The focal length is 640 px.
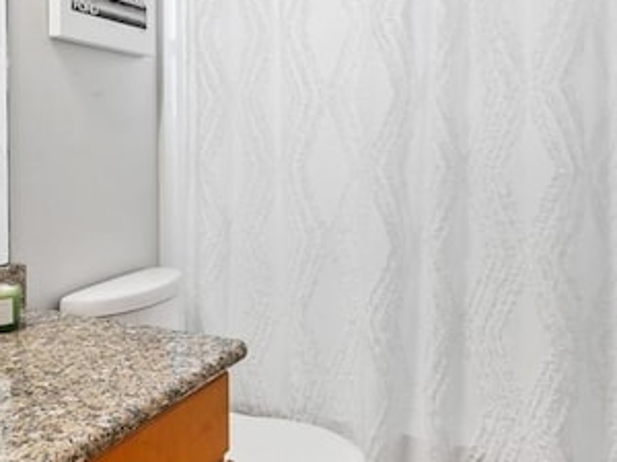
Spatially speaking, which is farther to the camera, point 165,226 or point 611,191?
point 165,226

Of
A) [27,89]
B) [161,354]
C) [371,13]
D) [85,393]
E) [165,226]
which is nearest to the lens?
[85,393]

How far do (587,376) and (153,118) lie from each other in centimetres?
134

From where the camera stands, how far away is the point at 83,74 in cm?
157

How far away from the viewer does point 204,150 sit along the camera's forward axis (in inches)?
74.1

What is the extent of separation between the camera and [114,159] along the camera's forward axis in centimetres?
174

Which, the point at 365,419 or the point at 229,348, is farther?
the point at 365,419

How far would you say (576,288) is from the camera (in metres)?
1.64

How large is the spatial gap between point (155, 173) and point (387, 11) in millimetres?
847

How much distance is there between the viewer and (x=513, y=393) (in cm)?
170

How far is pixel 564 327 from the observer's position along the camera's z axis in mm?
1641

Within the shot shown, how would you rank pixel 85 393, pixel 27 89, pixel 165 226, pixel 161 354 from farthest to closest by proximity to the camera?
pixel 165 226 > pixel 27 89 > pixel 161 354 > pixel 85 393

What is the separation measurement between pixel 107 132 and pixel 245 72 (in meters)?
0.44

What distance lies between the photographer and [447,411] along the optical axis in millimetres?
1752

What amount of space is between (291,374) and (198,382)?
0.89m

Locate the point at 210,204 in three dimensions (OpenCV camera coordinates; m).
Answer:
(-0.30, -0.08, 1.90)

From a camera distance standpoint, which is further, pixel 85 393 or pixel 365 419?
pixel 365 419

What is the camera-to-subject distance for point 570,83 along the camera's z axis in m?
1.56

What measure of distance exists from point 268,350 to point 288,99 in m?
0.73

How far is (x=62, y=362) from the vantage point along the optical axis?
1.03 meters

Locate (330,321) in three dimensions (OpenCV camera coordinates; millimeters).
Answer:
(48, 245, 1841)

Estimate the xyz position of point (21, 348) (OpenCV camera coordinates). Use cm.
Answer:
(-51, 21, 110)

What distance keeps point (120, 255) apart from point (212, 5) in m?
0.79
